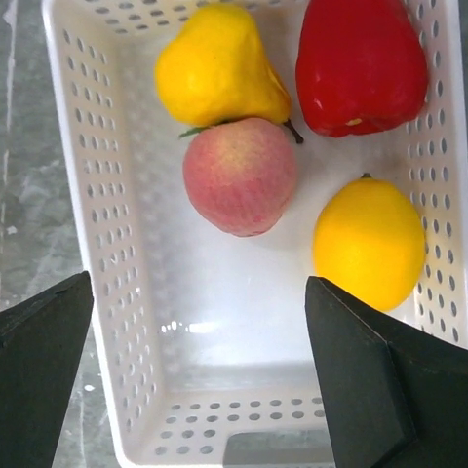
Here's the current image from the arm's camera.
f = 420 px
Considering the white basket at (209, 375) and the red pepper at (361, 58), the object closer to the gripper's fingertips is the red pepper.
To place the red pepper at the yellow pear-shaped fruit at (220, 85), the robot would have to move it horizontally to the left in the image.
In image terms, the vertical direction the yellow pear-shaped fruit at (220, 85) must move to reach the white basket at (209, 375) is down.
